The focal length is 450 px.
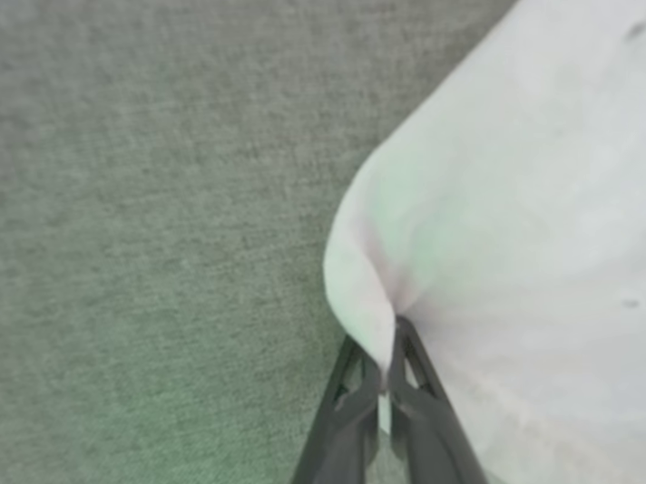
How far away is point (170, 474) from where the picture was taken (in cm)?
10.1

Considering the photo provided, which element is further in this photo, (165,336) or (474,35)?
(165,336)

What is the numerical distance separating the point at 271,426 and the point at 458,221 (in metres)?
0.058

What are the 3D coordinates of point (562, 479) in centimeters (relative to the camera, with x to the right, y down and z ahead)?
(5.6, 5.6, 9.6)

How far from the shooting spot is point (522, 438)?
93mm

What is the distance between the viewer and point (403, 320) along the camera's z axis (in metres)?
0.086

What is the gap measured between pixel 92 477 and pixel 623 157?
0.421ft

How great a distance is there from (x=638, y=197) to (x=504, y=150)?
2.8 centimetres

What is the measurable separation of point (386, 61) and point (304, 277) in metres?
0.040

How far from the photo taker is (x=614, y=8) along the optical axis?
6.7 centimetres

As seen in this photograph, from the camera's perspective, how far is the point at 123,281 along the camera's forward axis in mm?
89

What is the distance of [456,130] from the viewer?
75 mm

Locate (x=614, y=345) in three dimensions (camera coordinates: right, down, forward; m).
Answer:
(0.061, 0.022, 0.086)

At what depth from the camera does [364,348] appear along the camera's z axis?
8.5 centimetres

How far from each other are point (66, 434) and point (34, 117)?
65 mm

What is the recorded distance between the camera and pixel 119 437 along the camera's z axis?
0.326 feet

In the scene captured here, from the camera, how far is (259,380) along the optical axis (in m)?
0.092

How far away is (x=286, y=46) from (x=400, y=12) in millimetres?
19

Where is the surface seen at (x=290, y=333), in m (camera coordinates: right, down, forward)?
(-0.006, 0.018, 0.088)
